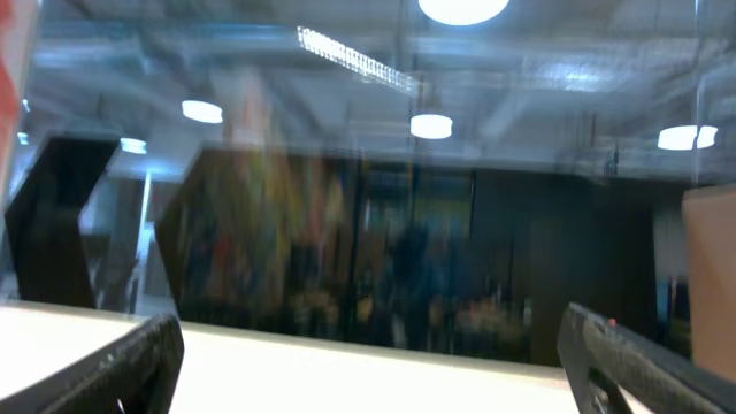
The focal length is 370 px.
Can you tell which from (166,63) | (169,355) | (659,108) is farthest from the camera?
(166,63)

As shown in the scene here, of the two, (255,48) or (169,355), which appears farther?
(255,48)

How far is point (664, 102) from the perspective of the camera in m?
2.343

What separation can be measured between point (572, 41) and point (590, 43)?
117mm

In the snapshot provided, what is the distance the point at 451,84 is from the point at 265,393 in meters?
2.365

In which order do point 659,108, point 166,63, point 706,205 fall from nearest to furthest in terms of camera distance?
1. point 706,205
2. point 659,108
3. point 166,63

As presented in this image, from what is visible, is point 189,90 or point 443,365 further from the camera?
point 189,90

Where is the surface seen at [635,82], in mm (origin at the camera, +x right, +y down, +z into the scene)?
(1750, -797, 2388)

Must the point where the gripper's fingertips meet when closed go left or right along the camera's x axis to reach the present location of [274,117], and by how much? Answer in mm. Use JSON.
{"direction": "left", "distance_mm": 634}

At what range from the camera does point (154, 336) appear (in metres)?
0.084

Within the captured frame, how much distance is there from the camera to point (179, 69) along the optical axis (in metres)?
2.664

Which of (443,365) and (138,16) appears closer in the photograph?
(443,365)

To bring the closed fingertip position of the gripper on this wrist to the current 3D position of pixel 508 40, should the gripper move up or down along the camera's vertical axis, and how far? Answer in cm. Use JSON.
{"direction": "up", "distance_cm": 116.0}

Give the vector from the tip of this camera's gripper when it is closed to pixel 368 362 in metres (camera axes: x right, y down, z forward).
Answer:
(0.008, 0.294, 0.683)

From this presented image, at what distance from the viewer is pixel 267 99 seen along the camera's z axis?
2638 mm

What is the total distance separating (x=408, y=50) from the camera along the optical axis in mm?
2608

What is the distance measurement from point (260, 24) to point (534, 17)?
1.915 meters

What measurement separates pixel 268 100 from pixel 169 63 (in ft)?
2.549

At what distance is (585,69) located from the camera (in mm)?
2445

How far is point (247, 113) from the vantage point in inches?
103.32

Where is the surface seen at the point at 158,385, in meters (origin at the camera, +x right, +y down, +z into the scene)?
(-0.047, 0.041, 0.084)

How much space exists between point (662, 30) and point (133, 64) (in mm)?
3609

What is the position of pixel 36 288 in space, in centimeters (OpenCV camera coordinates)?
(-88.9, 22.4, 100.0)

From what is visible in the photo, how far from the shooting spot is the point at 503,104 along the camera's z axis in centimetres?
248.0

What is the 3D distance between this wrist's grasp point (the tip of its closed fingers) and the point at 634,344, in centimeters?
5.8

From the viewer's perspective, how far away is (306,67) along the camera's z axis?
8.789 feet

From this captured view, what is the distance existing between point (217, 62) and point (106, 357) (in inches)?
117.37
